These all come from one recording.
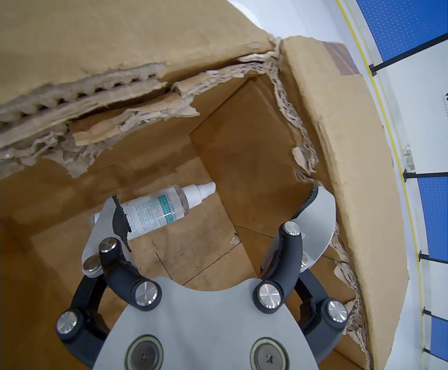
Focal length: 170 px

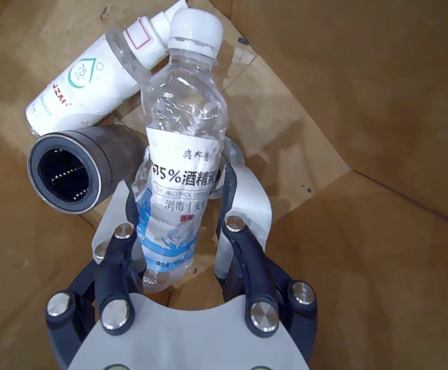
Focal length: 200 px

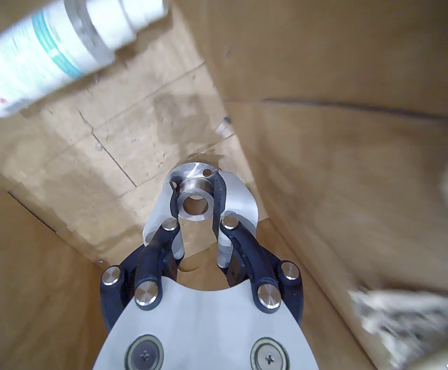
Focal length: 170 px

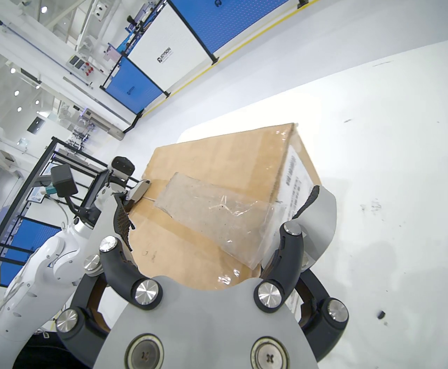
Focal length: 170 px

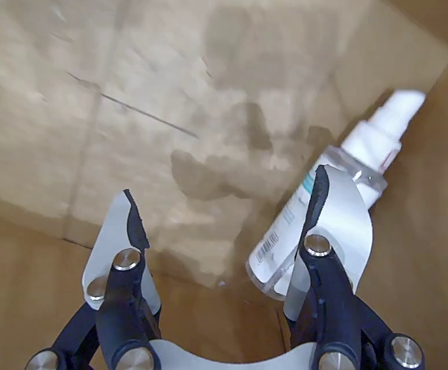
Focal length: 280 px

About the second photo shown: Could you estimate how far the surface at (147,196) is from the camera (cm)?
Approx. 11.2 centimeters.
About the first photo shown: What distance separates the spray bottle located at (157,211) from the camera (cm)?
Approx. 17.6 centimeters.
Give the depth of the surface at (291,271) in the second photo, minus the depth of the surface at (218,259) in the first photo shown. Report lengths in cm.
-10.6 centimeters.
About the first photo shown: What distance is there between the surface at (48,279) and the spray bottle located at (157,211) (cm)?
Approx. 13.1 centimeters.
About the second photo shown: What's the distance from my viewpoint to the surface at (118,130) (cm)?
Approx. 14.7 centimeters.
